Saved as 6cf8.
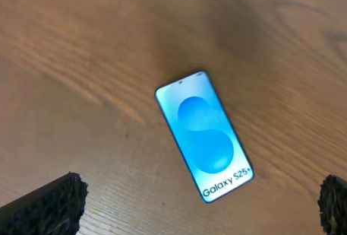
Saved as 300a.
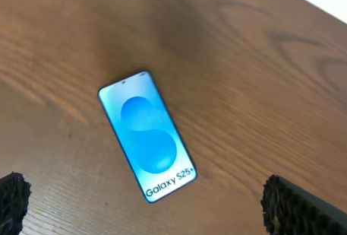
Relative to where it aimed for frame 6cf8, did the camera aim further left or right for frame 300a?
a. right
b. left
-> a
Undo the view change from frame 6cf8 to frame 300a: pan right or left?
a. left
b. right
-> a
